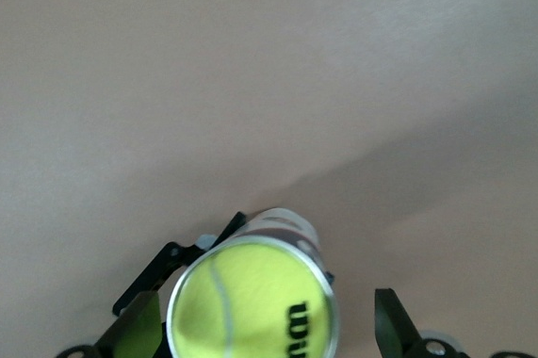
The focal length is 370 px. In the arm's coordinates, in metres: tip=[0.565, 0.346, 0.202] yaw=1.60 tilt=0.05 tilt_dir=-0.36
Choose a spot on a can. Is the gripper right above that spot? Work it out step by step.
Can: pixel (293, 241)
Where the gripper would land: (268, 295)
Error right in the image ~ 0.011 m
Error up in the image ~ 0.016 m
Image right, in the arm's axes = (cos(yaw), sin(yaw)) = (cos(1.60), sin(1.60)) = (-0.029, 1.000)
Image up, in the arm's axes = (-sin(yaw), cos(yaw)) = (-1.000, -0.029)
Move = error right * image right + error up * image up = 0.011 * (-0.029, 1.000) + 0.016 * (-1.000, -0.029) = (-0.016, 0.011) m
Goal = tip + move = (0.565, 0.346) + (-0.016, 0.011) = (0.549, 0.357) m
Distance to move = sqrt((-0.016)**2 + 0.011**2) = 0.019 m
Lined up (within 0.02 m)? 0.019 < 0.02, so yes
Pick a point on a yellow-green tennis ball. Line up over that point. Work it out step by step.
Yellow-green tennis ball: pixel (249, 319)
Where the gripper would land: (268, 295)
Error right in the image ~ -0.009 m
Error up in the image ~ -0.011 m
Image right, in the arm's axes = (cos(yaw), sin(yaw)) = (cos(1.60), sin(1.60)) = (-0.029, 1.000)
Image up, in the arm's axes = (-sin(yaw), cos(yaw)) = (-1.000, -0.029)
Move = error right * image right + error up * image up = -0.009 * (-0.029, 1.000) + (-0.011) * (-1.000, -0.029) = (0.011, -0.009) m
Goal = tip + move = (0.565, 0.346) + (0.011, -0.009) = (0.576, 0.337) m
Distance to move = sqrt(0.011**2 + (-0.009)**2) = 0.014 m
Lined up before moving (within 0.02 m)? 0.014 < 0.02, so yes
